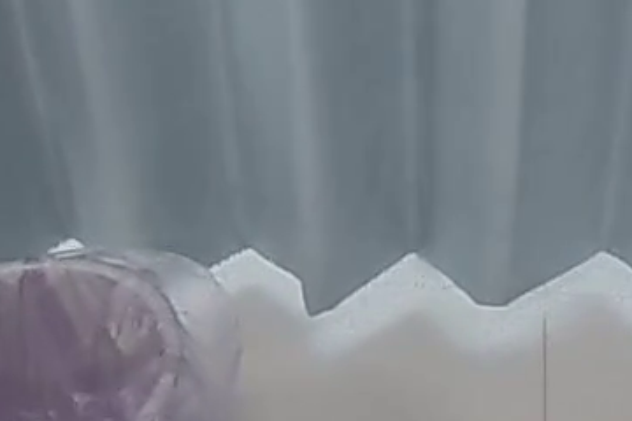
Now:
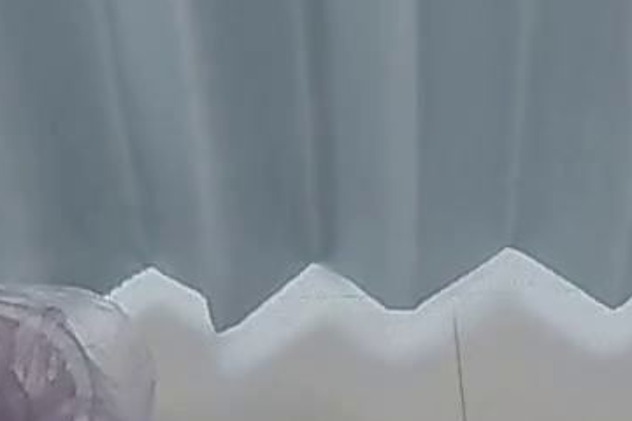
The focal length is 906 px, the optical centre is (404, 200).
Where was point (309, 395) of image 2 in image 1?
[394, 380]
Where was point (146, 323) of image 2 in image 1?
[241, 300]
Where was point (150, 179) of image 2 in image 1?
[253, 162]
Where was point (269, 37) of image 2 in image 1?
[378, 27]
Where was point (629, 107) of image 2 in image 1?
out of view
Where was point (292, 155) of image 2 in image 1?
[394, 143]
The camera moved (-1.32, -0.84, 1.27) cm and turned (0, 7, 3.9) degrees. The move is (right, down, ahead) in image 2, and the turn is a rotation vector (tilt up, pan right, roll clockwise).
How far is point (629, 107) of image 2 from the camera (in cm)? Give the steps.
Same point in image 1: out of view, so can't triangulate
Depth ~ 78.5 cm
